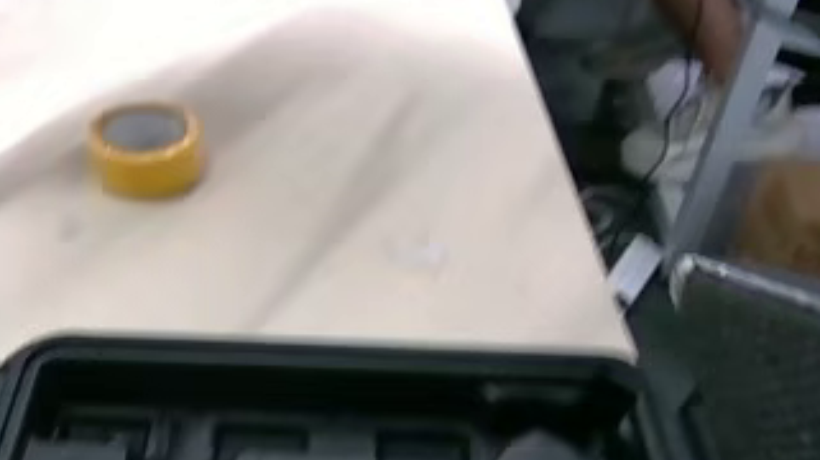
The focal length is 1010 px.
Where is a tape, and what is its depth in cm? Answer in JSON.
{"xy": [149, 141], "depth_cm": 39.7}
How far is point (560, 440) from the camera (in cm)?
28.4
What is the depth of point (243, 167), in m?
0.412
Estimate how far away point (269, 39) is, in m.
0.497
